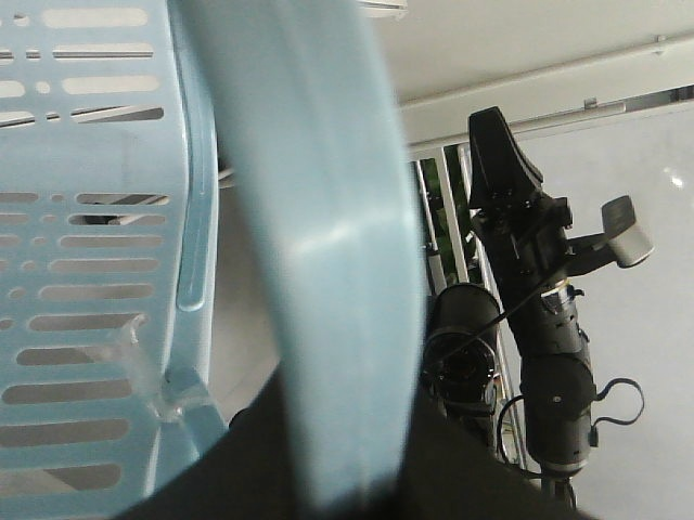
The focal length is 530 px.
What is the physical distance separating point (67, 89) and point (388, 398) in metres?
0.282

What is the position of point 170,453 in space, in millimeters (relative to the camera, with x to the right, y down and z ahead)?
(-60, 81, 200)

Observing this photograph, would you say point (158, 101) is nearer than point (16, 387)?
No

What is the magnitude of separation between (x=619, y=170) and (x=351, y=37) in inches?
45.93

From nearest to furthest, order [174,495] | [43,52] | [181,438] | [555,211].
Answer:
[174,495] < [181,438] < [43,52] < [555,211]

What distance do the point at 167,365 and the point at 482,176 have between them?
270 mm

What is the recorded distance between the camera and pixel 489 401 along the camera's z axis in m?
0.450

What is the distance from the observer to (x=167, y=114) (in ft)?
0.999

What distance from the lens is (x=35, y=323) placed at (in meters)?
0.236

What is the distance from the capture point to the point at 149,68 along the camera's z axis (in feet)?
0.933

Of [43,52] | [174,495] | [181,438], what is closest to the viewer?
[174,495]

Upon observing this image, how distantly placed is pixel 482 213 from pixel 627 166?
2.682 feet

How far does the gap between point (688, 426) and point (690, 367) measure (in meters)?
0.145

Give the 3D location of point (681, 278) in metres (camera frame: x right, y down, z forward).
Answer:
(0.705, 0.087, 1.094)

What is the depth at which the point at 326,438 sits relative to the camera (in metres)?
0.069

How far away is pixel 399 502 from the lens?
6.8 centimetres

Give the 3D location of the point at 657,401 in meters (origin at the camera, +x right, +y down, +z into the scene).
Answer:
(0.713, 0.365, 1.188)

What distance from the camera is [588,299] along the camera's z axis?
116.9 cm

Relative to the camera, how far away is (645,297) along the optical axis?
1.127 metres

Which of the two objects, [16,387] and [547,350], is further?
[547,350]

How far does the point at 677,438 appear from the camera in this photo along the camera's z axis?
3.928 ft

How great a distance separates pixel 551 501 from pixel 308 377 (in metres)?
0.031

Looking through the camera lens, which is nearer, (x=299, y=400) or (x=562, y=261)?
(x=299, y=400)
